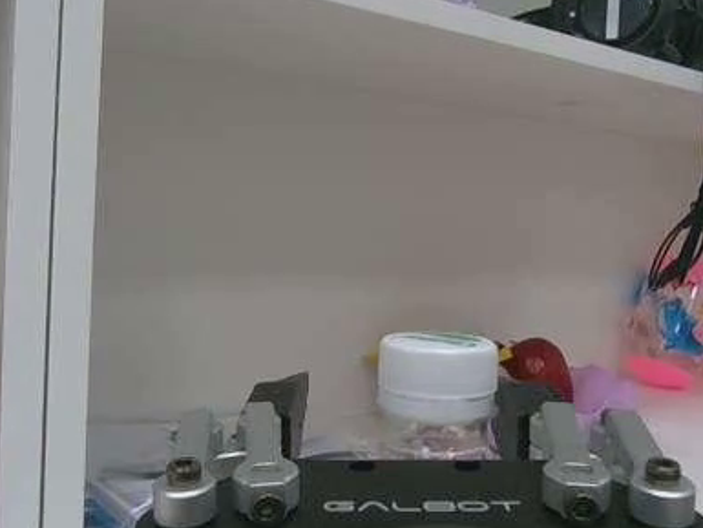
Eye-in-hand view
Could you estimate how far the spot at pixel (50, 410) is from the camera?

313 millimetres.

Quick one: depth of the spot at pixel (210, 126)?

Somewhere near 580 millimetres.

Distance from camera to the spot at pixel (566, 77): does it exceed 360 millimetres?

yes

